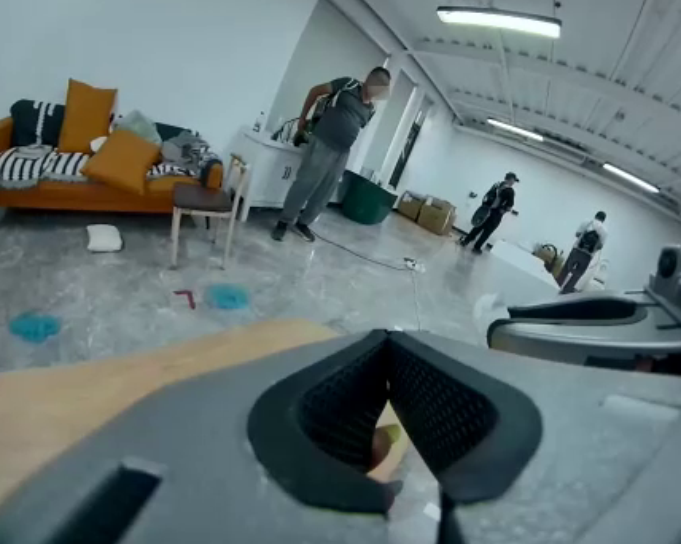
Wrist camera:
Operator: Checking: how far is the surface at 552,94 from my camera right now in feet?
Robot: 6.4 ft.
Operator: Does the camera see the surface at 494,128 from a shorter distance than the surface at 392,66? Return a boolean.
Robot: False
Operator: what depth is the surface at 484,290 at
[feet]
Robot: 6.8 ft.
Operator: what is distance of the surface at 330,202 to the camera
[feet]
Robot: 11.6 ft.
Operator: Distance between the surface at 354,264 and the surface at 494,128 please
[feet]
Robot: 15.1 ft.
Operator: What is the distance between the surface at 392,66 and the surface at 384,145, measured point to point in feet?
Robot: 4.6 ft.
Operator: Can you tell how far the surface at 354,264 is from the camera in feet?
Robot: 7.3 ft.
